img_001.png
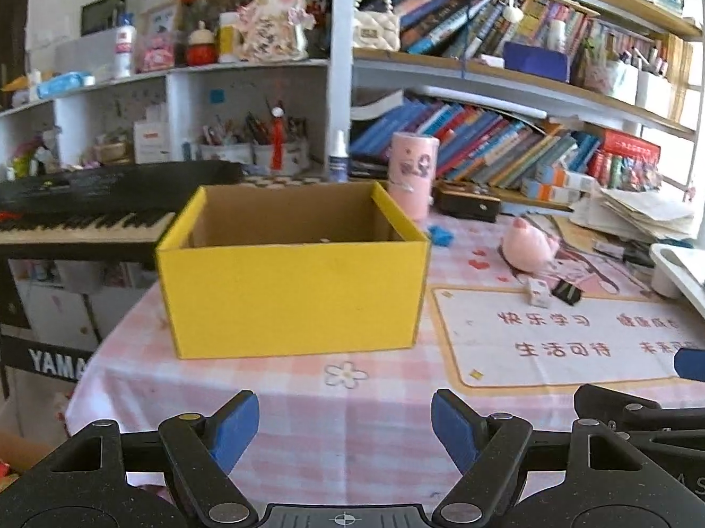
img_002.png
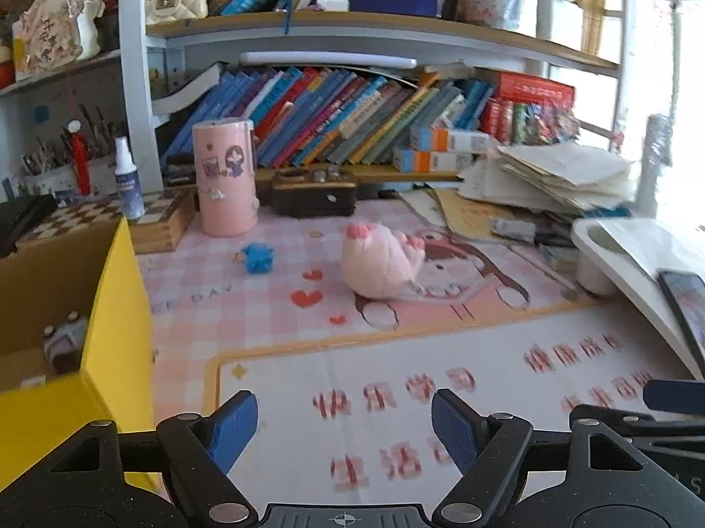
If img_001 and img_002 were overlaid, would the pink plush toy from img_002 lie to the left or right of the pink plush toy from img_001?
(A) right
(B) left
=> B
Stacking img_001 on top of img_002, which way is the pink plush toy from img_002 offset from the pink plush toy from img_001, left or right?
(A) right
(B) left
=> B
